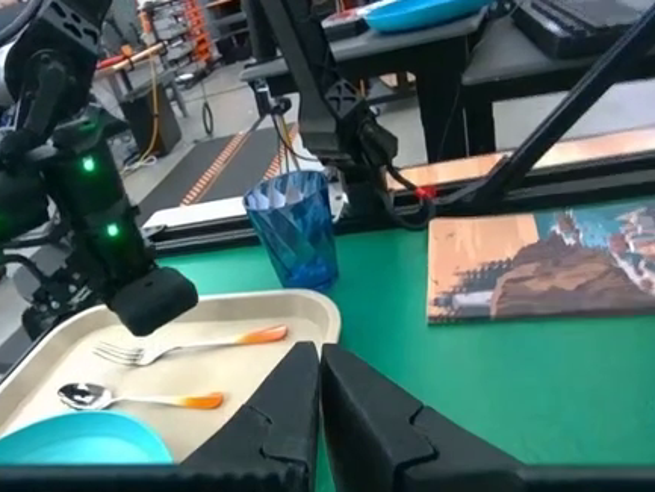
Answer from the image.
[request] In the gripper's own coordinates, how far up or down is the spoon @ [86, 395] from its approach axis?
[reply] down 22.4 centimeters
[request] State the distance between the gripper fingertips and the cup @ [298, 250].
[reply] 40.0 centimeters
[request] For alignment with the spoon @ [86, 395], would you move the gripper left or right?
[reply] left
[request] How deep is the spoon @ [86, 395] relative to the fingertips, in the gripper's pointing direction?
[reply] 32.3 centimeters
